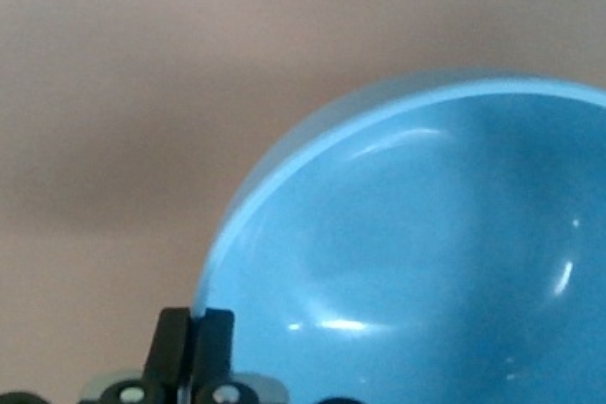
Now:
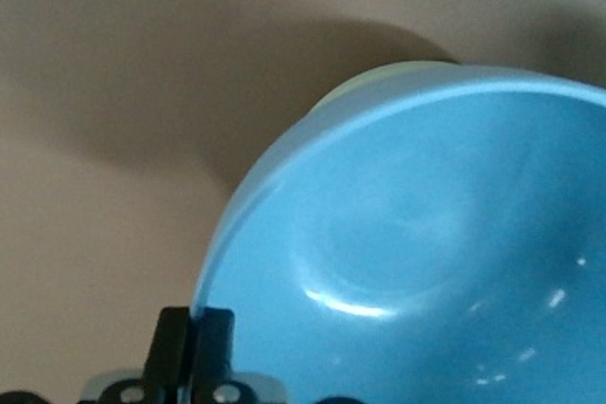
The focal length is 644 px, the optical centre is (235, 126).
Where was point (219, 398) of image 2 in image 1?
on the gripper
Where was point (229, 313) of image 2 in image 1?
on the gripper
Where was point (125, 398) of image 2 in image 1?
on the gripper
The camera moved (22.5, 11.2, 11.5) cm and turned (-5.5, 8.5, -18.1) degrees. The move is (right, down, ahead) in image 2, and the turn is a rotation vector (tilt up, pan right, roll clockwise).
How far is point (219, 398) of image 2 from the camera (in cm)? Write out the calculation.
In image 1: it moves with the camera, so can't triangulate
Depth by eye: about 11.7 cm
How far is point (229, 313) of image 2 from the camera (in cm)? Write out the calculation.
In image 1: it moves with the camera, so can't triangulate
Depth by eye: about 15.9 cm
